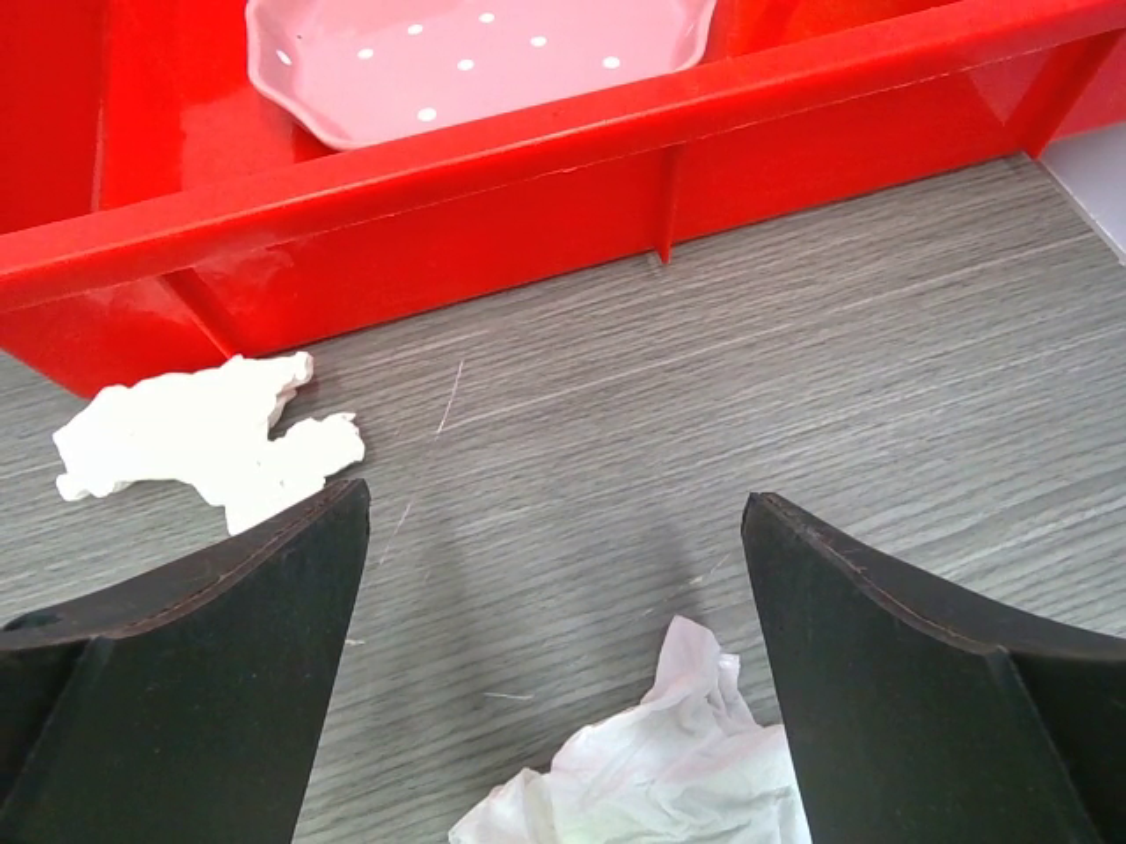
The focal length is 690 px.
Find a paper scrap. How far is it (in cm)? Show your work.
Pixel: (194, 429)
Edge pixels: (59, 487), (352, 418)
Apparent size = sqrt((352 - 59)^2 + (487 - 418)^2) = 301 px
Physical size ≈ 8.4 cm
Distance from the camera = focal length * physical size / apparent size = 690 * 8.4 / 301 = 19.3 cm
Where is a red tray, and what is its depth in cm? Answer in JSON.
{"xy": [182, 232], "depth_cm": 16.0}
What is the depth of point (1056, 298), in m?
0.23
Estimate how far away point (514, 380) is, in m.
0.22
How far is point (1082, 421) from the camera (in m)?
0.21
